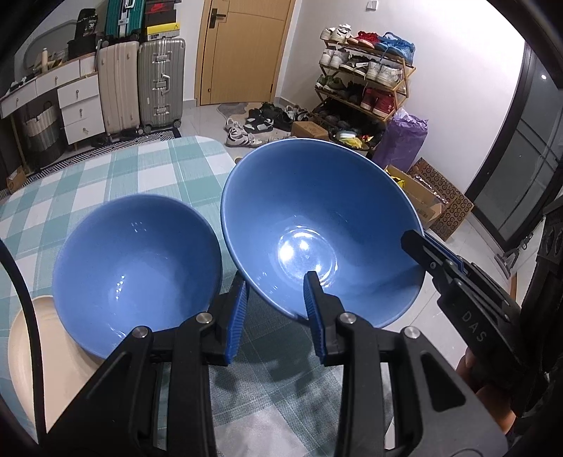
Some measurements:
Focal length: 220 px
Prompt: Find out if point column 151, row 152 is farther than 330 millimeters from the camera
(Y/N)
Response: Y

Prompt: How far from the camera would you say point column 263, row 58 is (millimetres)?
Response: roughly 2262 millimeters

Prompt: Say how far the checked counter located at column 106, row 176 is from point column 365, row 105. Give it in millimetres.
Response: roughly 1732 millimeters

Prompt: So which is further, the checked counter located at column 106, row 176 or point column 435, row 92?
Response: point column 435, row 92

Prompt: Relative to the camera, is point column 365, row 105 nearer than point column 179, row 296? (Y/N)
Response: N

